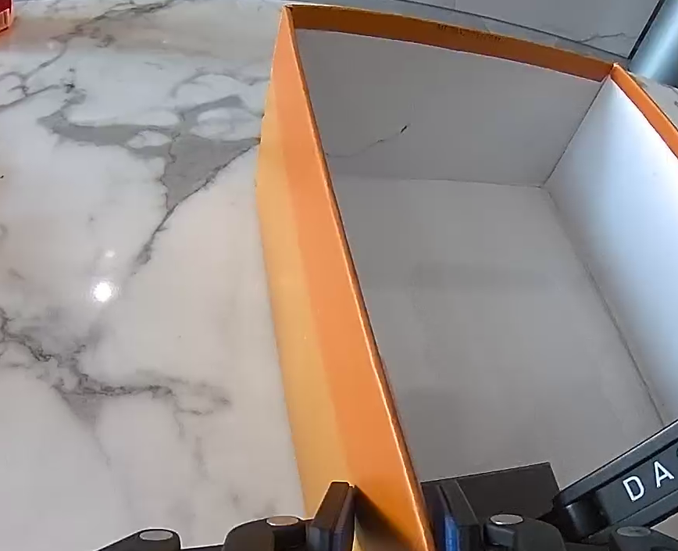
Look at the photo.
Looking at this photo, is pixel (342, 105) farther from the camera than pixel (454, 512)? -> yep
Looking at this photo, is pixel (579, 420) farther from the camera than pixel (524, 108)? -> nope
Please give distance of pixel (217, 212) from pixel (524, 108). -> 7.9 inches
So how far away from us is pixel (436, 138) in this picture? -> 14.3 inches
